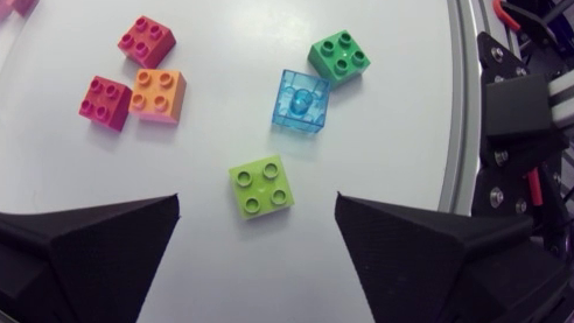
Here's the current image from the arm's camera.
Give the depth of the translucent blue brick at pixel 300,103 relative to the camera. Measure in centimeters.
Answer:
15.8 cm
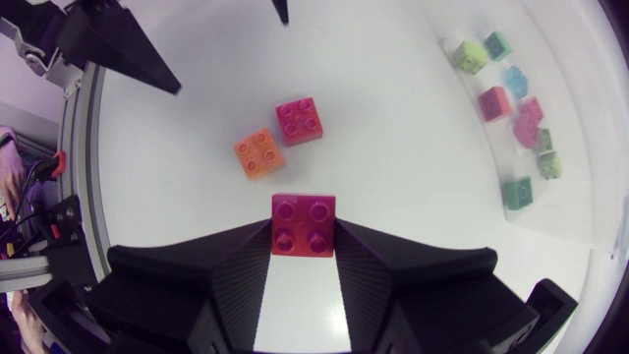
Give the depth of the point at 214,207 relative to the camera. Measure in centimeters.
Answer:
18.5 cm
